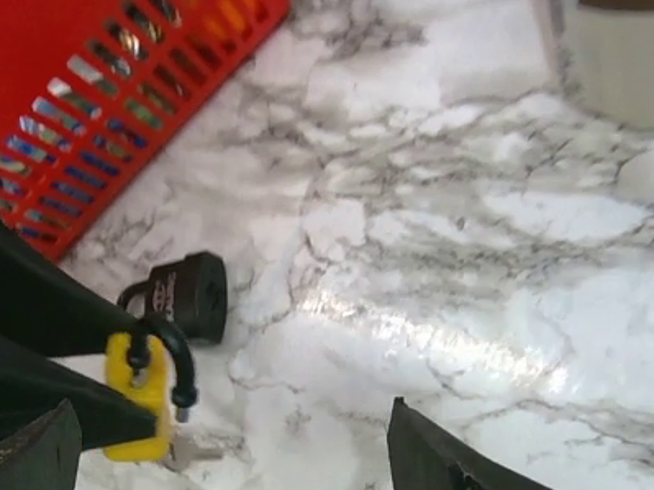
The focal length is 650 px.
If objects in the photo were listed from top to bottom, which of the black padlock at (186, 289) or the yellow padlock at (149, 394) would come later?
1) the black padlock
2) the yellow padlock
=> 2)
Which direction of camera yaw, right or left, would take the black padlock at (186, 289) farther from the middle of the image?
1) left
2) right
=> 2)
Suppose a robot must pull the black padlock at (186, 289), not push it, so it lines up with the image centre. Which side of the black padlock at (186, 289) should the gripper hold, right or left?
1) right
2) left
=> 1)
